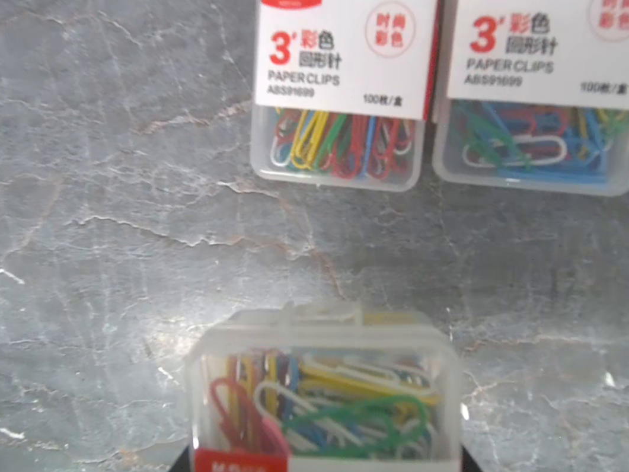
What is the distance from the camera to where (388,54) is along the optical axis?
10.4 cm

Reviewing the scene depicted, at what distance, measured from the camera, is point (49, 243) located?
17.0cm

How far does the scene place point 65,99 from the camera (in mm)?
156

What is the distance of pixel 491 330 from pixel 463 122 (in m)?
0.070

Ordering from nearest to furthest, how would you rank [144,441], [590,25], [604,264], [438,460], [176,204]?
[438,460], [590,25], [604,264], [176,204], [144,441]

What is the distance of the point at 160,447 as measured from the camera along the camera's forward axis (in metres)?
0.177

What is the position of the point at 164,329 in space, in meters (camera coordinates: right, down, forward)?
(-0.061, 0.036, 0.166)

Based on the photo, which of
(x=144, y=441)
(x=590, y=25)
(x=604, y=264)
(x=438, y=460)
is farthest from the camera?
(x=144, y=441)

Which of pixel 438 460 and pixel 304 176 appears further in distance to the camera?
pixel 304 176

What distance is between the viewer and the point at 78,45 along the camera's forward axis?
0.150 m

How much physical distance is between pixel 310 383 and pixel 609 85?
0.097 m

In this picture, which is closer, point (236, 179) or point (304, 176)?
point (304, 176)

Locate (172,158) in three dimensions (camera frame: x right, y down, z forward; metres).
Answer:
(-0.054, -0.028, 0.151)

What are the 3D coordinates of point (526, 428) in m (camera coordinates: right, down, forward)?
(0.075, 0.063, 0.141)

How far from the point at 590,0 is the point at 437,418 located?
0.315 feet

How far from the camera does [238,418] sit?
0.072 metres

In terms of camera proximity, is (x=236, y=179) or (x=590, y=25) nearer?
(x=590, y=25)

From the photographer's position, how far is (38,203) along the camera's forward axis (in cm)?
16.8

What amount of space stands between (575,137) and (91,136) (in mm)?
165

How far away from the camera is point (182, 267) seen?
0.521 feet

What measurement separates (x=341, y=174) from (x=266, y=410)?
67mm

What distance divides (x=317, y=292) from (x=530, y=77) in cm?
9.3

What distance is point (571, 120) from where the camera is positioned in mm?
98
